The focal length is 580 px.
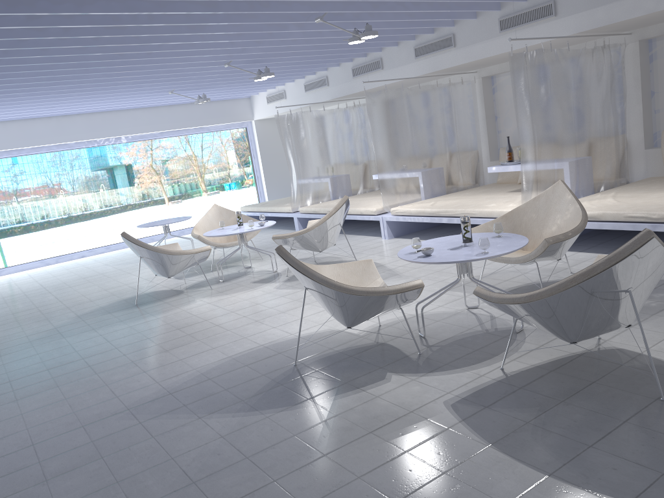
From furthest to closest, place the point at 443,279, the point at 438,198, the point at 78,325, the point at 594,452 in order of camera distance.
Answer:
the point at 438,198, the point at 78,325, the point at 443,279, the point at 594,452

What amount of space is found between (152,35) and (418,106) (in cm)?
369

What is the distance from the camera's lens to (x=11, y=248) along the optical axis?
36.1 ft

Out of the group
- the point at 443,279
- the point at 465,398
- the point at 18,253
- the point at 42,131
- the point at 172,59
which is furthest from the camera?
the point at 18,253

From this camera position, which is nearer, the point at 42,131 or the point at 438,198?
the point at 438,198

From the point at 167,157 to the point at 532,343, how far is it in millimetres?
10681

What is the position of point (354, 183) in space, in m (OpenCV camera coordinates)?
(0.38, -1.12, 9.76)

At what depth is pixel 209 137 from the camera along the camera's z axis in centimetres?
1306

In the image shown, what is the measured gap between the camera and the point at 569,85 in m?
5.64

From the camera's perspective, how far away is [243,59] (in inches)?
274

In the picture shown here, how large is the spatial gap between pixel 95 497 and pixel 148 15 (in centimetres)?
368

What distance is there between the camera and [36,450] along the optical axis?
2947 millimetres

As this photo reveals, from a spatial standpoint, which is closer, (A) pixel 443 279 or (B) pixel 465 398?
(B) pixel 465 398

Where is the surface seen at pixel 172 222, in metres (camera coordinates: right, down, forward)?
(-2.33, -0.38, 8.38)

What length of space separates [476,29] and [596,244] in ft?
9.67

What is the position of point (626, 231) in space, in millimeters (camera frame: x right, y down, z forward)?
(2951, -179, 5758)

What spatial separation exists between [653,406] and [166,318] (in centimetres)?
392

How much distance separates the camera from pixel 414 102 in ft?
24.5

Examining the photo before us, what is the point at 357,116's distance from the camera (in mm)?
9697

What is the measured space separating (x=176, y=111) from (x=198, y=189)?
251cm

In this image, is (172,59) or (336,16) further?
(172,59)

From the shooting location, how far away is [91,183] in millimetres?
11722

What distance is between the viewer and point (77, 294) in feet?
22.7
